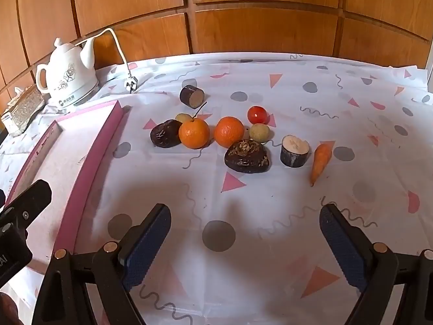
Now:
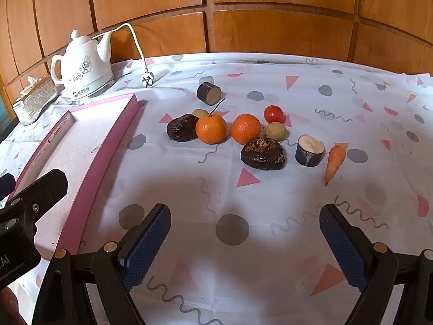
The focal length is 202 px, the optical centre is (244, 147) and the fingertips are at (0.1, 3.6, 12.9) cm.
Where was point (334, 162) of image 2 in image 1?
[319, 162]
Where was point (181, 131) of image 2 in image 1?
[164, 137]
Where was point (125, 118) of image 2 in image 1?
[109, 126]
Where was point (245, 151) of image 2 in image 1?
[229, 155]
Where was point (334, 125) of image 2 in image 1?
[320, 123]
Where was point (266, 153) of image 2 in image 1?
[249, 156]
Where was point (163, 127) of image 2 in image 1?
[147, 134]
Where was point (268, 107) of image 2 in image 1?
[251, 108]
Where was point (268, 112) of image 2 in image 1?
[252, 113]
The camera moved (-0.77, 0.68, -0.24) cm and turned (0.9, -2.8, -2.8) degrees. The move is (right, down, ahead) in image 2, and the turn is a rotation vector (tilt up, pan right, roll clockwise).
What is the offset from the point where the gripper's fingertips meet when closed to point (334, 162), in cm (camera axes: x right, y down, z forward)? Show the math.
In image 1: (319, 162)
Lens distortion: small
With the camera's turn undone = (319, 162) rotated by (-0.9, 2.8, 2.8) degrees = (330, 169)
Parallax in y = 169 − 162 = 7 px, too small to triangulate
Estimated depth ≈ 21.6 cm
Right of the camera ≈ 10.3 cm
Down from the camera ≈ 1.8 cm
Offset = (right, down, depth) − fingertips = (10.3, 1.8, 21.6) − (0.1, 3.6, 12.9) = (10.2, -1.8, 8.7) cm
Between the fingers? no
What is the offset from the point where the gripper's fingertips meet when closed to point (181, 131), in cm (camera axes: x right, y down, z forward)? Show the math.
In image 1: (164, 137)
Lens distortion: small
With the camera's turn undone = (164, 137) rotated by (-0.9, 2.8, 2.8) degrees = (176, 137)
Parallax in y = 137 − 131 = 6 px, too small to triangulate
Estimated depth ≈ 24.6 cm
Right of the camera ≈ -8.0 cm
Down from the camera ≈ -2.0 cm
Offset = (right, down, depth) − fingertips = (-8.0, -2.0, 24.6) − (0.1, 3.6, 12.9) = (-8.1, -5.6, 11.7) cm
Between the fingers? no
